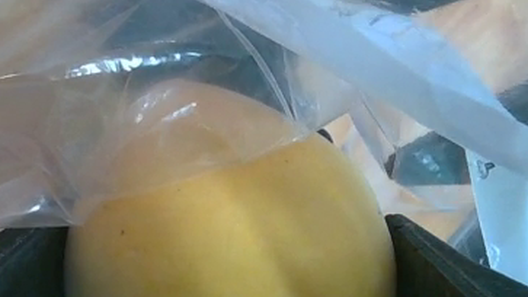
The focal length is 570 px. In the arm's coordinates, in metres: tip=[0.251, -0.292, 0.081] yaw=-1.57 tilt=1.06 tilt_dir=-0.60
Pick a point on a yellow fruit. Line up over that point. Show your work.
Yellow fruit: pixel (230, 288)
Going straight down, the gripper lands at: (89, 186)
Offset right in the image ≈ -0.033 m, after correcting for the viewing angle (in raw pixels, the point is right of the landing spot)
Offset up in the image ≈ -0.004 m
Image right, in the arm's axes = (cos(yaw), sin(yaw)) = (cos(-1.57), sin(-1.57)) = (0.001, -1.000)
Image up, in the arm's axes = (-sin(yaw), cos(yaw)) = (1.000, 0.001)
Move = offset right * image right + offset up * image up = -0.033 * (0.001, -1.000) + (-0.004) * (1.000, 0.001) = (-0.004, 0.033) m
Goal = tip + move = (0.251, -0.292) + (-0.004, 0.033) = (0.247, -0.259) m
Distance to move = sqrt((-0.004)^2 + 0.033^2) = 0.033 m
Lined up before the move (within 0.02 m)? 0.033 >= 0.02, so no
